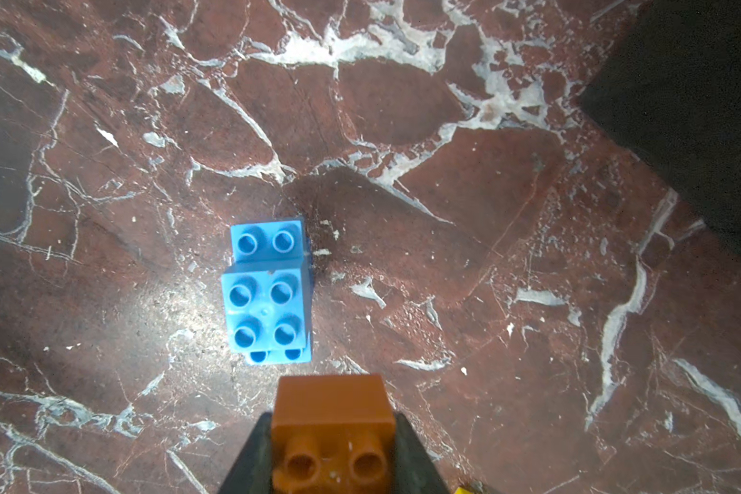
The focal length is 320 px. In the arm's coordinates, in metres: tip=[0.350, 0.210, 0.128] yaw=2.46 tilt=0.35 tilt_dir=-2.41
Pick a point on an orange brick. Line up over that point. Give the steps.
Orange brick: at (333, 405)
Spot straight below the gripper: (332, 428)
Error right in the picture ~ 0.000 m
Error up in the picture ~ 0.013 m
Picture right, in the arm's axes = (cos(yaw), sin(yaw)) = (cos(2.46), sin(2.46)) = (-0.777, 0.630)
Picture up, in the arm's axes = (-sin(yaw), cos(yaw)) = (-0.630, -0.777)
Move = error right * picture right + error up * picture up = 0.000 * (-0.777, 0.630) + 0.013 * (-0.630, -0.777) = (-0.008, -0.010) m
Target = tip + move = (0.350, 0.210) + (-0.008, -0.010) = (0.342, 0.200) m
Length of the move = sqrt((-0.008)**2 + (-0.010)**2) = 0.013 m
Lined up before the move (within 0.02 m)? 0.013 < 0.02, so yes
